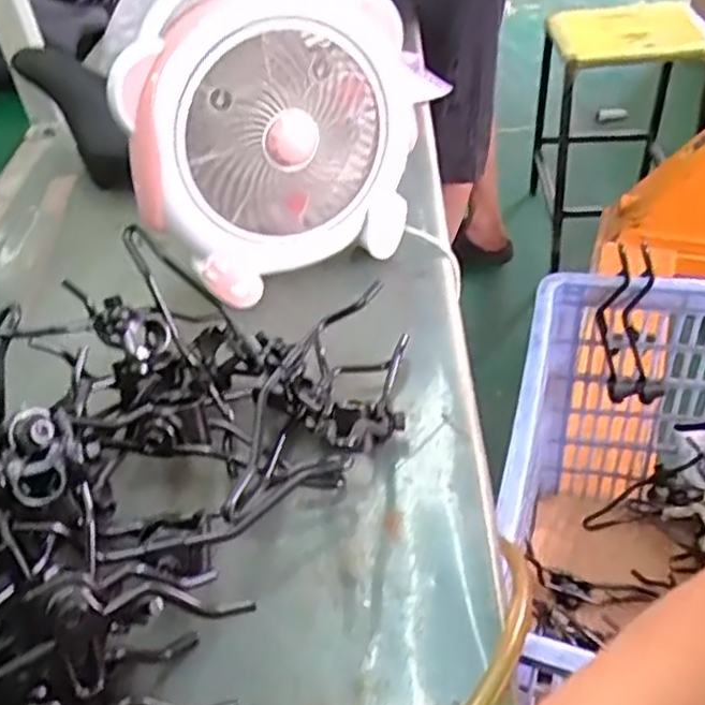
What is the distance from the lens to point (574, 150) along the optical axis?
1936 mm

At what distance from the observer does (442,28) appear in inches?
50.66

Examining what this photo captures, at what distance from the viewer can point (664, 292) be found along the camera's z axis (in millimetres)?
859

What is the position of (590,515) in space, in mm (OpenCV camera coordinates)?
(344, 235, 1107)

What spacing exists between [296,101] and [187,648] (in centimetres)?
41.5

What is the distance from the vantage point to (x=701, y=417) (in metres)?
0.982

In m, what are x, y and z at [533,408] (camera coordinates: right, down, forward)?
(0.175, 0.054, 0.735)

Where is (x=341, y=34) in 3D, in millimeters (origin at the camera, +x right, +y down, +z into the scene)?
(-9, -254, 597)

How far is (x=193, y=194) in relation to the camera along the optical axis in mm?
611

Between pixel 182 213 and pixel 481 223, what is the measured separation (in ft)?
4.379

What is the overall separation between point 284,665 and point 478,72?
3.813 ft

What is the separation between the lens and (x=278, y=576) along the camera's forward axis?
489 mm

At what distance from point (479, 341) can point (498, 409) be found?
0.288m

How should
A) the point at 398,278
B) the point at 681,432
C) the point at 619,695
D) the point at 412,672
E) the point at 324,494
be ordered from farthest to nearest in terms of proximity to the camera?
1. the point at 681,432
2. the point at 398,278
3. the point at 324,494
4. the point at 412,672
5. the point at 619,695

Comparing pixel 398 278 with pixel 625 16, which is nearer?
pixel 398 278

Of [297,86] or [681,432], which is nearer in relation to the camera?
[297,86]

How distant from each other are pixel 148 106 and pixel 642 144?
5.605 ft

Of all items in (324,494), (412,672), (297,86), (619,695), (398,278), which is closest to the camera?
(619,695)

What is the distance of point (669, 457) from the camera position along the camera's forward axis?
3.374 feet

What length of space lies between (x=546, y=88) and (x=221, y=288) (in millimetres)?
1376

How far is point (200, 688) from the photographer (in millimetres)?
438

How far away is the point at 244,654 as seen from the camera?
45.2 centimetres

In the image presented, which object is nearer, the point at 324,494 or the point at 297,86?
the point at 324,494
